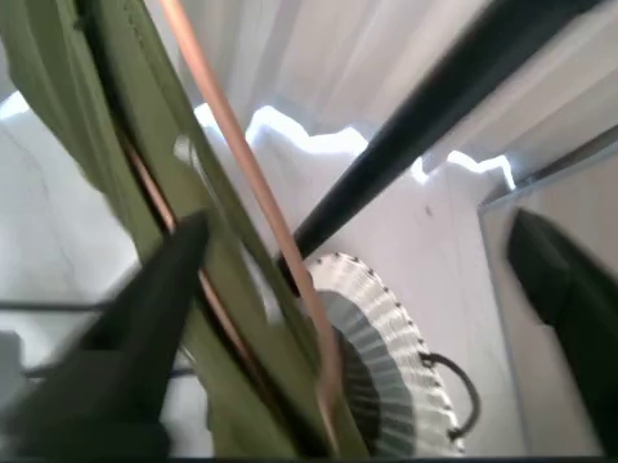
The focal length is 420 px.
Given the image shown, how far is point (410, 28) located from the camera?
84.6cm

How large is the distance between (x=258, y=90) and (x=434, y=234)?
0.757m

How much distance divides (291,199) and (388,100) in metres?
0.394

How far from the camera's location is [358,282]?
817 millimetres

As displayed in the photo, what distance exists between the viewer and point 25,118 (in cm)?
107.9

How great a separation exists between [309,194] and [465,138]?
0.528 m

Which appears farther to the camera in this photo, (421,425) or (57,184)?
(57,184)

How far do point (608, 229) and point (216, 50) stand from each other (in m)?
1.101

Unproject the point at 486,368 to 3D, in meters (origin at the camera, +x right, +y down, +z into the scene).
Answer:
(0.555, 0.428, 1.259)

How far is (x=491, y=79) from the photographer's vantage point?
5.42 inches

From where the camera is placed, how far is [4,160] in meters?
1.036

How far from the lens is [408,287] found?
129.4 cm

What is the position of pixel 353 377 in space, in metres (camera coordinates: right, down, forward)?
(0.112, 0.362, 1.019)

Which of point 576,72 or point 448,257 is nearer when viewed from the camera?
point 576,72

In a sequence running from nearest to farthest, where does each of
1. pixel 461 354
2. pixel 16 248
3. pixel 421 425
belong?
pixel 421 425 → pixel 16 248 → pixel 461 354

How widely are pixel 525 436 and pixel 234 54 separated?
4.377 feet

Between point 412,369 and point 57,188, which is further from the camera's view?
point 57,188

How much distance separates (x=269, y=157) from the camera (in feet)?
4.150

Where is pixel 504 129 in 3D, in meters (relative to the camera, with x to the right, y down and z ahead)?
(0.597, -0.313, 1.227)

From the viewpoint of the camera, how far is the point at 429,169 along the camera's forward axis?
56.53 inches

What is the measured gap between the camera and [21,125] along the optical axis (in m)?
1.074

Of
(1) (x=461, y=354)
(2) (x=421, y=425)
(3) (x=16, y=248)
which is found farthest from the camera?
(1) (x=461, y=354)

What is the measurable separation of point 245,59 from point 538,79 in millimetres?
712
